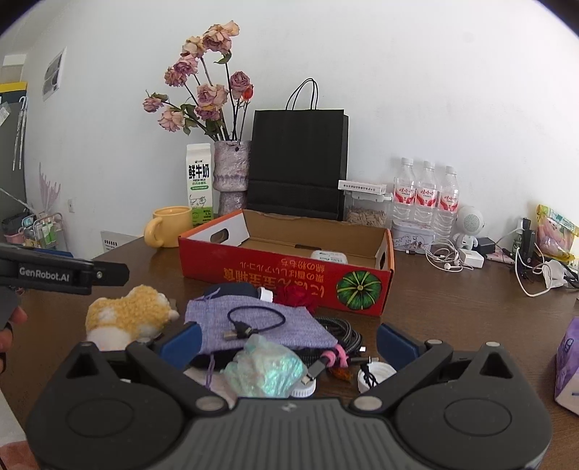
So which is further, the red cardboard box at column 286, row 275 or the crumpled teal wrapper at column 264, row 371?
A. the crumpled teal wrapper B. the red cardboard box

B. the red cardboard box

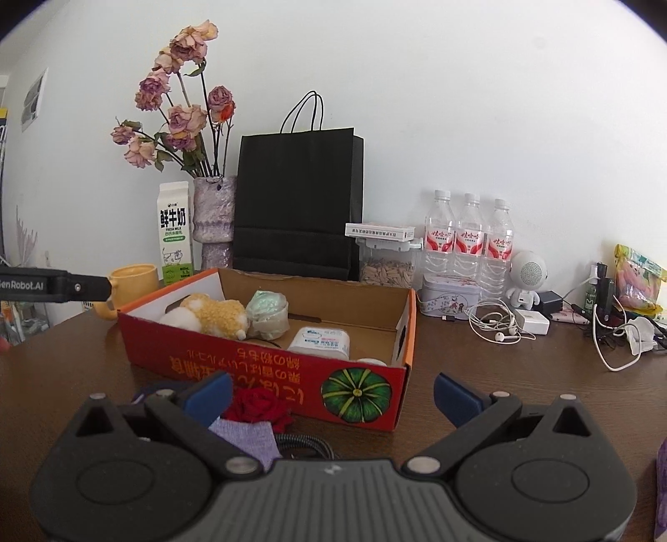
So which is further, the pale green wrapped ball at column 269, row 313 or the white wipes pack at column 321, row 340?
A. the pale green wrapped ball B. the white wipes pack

A. the pale green wrapped ball

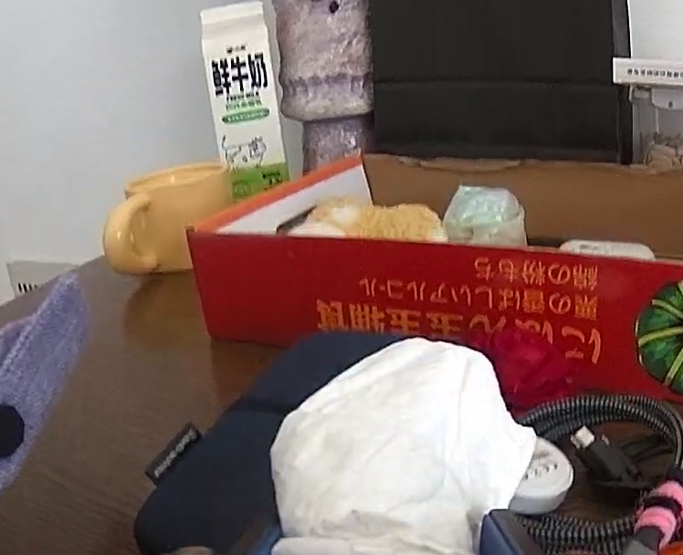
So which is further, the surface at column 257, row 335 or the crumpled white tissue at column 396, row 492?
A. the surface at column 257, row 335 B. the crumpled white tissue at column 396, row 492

A. the surface at column 257, row 335

